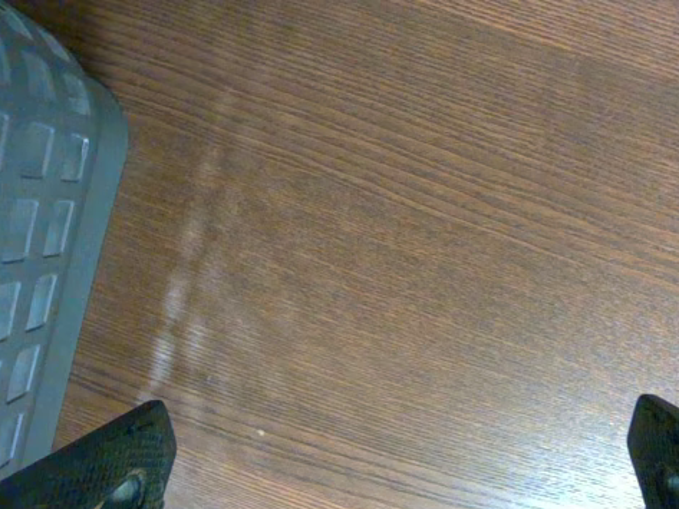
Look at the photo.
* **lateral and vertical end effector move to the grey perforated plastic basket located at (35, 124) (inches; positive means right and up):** -5.8, +1.6
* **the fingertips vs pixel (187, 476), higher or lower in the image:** higher
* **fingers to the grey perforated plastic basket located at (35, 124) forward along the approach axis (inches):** 4.6
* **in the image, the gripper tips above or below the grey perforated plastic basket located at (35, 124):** below
